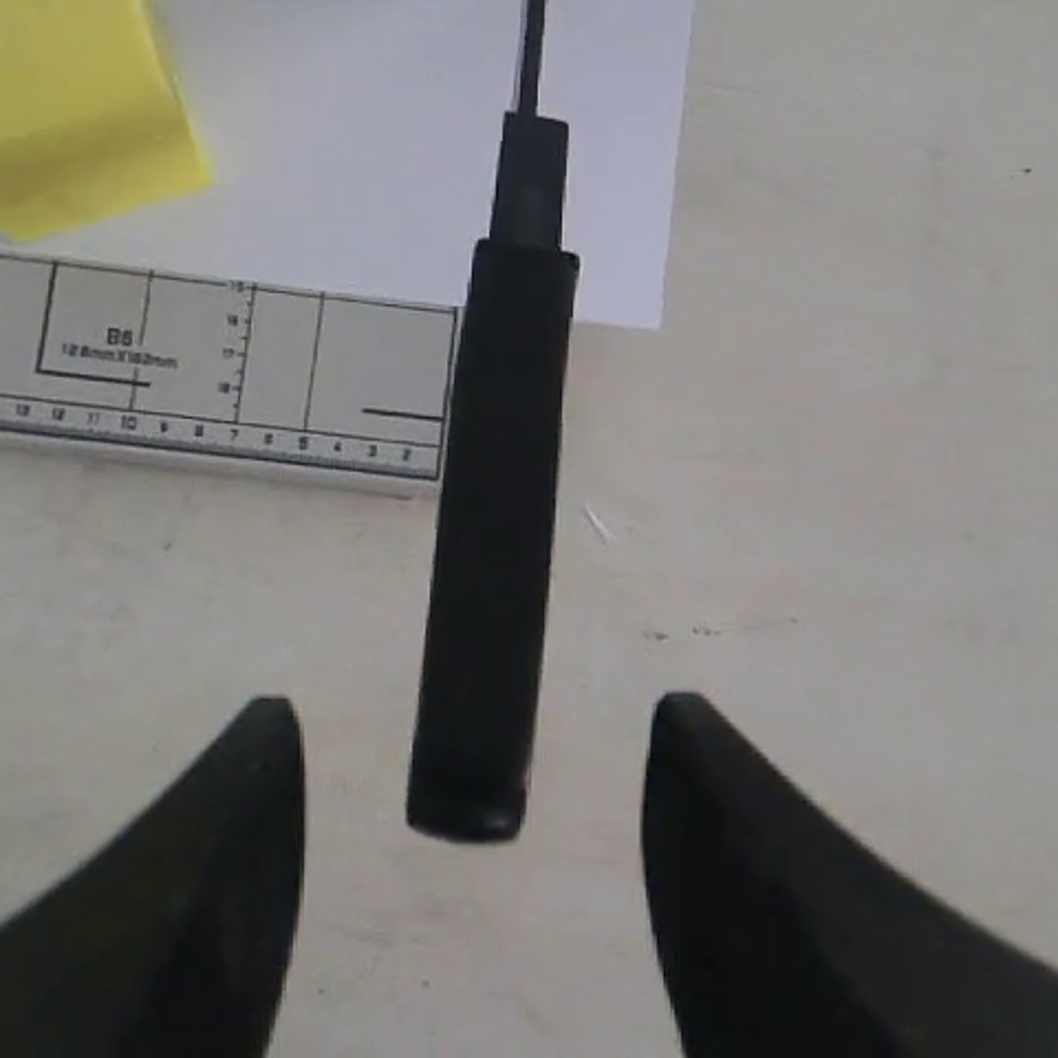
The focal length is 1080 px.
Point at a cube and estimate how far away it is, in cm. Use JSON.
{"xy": [47, 98], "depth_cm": 26.3}
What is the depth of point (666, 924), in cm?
10.9
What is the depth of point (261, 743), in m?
0.10
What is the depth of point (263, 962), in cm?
9.8
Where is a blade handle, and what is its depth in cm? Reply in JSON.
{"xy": [499, 554], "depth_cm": 17.4}
